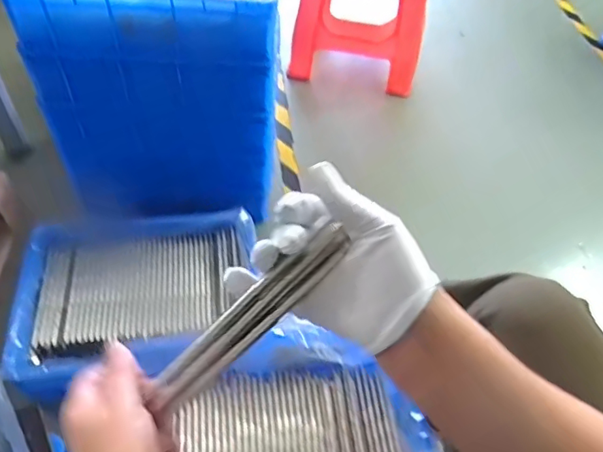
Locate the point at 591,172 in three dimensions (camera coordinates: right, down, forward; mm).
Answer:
(820, -151, 1481)

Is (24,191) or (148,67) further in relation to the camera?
(24,191)

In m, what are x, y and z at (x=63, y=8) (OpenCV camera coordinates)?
(-0.354, -0.323, 0.777)

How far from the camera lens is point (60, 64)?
0.844 m

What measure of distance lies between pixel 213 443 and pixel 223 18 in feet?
2.063

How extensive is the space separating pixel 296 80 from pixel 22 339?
1.032 meters

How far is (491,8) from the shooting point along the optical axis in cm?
184.6

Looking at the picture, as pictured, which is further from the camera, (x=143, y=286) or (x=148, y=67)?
(x=143, y=286)

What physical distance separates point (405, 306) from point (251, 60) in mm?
622

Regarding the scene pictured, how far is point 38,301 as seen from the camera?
0.911 meters

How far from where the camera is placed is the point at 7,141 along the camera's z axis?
118.7 cm

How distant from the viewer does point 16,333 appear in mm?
848

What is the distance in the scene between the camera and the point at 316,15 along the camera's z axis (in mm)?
1402

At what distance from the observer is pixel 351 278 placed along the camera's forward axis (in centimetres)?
34.7

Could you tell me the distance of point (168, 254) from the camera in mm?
1008

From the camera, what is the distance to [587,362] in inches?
18.91

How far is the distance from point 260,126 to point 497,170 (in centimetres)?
98.5

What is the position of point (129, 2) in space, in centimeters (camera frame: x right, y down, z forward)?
(-25.6, -33.1, 77.7)

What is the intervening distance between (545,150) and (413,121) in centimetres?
40.2

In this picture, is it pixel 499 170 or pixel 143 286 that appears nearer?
pixel 143 286

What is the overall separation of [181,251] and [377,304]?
0.730 metres

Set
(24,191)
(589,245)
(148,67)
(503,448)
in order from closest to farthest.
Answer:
(503,448)
(148,67)
(24,191)
(589,245)

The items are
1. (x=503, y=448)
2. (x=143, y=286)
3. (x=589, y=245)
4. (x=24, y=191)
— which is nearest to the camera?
(x=503, y=448)
